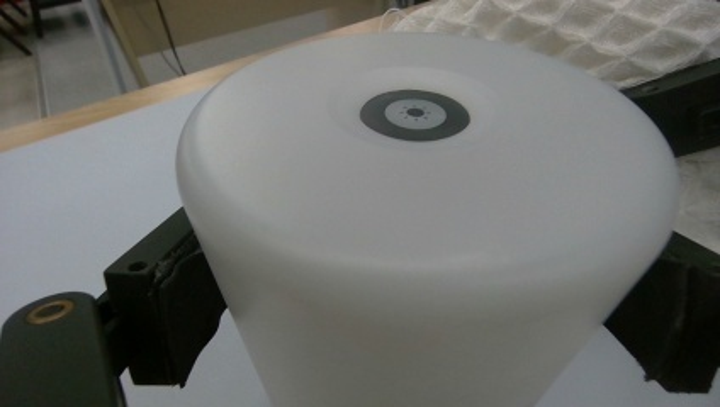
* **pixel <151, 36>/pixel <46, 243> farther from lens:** Pixel <151, 36>.
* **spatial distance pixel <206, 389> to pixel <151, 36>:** 60.6 in.
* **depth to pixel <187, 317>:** 2.9 in.
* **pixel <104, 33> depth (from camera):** 52.8 in.
